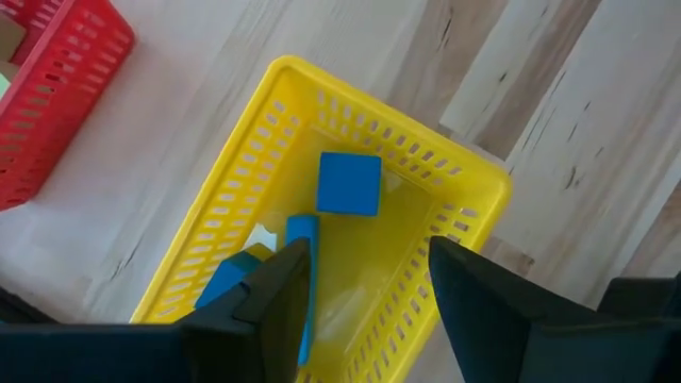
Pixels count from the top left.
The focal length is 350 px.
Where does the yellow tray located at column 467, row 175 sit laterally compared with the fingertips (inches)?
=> 1.7 inches to the right
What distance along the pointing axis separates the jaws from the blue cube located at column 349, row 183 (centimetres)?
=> approximately 6.5 centimetres
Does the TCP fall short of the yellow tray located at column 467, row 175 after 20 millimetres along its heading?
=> yep
